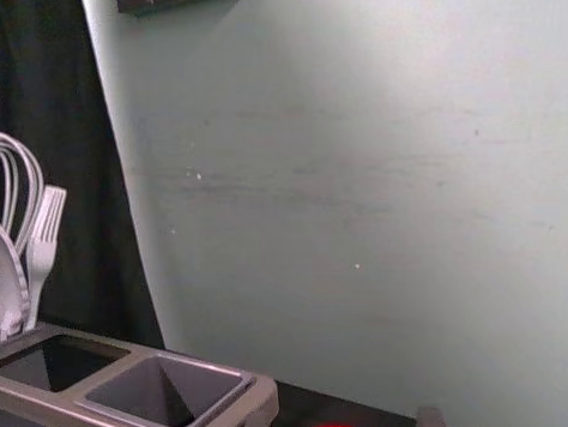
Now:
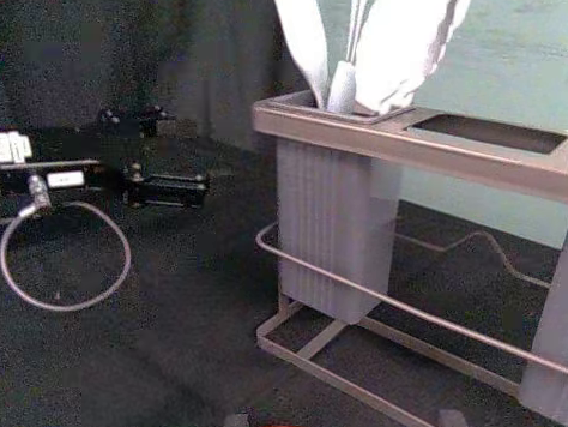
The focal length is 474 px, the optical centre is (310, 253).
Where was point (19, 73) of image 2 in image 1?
out of view
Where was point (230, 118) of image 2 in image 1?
[63, 282]
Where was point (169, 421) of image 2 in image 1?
out of view
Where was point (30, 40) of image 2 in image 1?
out of view
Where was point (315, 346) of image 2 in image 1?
out of view
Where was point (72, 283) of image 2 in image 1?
out of view
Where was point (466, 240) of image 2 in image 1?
hidden
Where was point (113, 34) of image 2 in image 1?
out of view
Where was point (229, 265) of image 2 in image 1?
out of view
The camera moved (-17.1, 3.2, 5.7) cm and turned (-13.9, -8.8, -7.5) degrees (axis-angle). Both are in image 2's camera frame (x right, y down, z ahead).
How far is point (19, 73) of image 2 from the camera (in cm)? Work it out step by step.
Match in image 1: out of view, so can't triangulate
Depth by eye ≈ 66.2 cm
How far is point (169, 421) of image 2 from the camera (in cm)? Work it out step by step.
Match in image 1: out of view, so can't triangulate
Depth by eye ≈ 26.8 cm
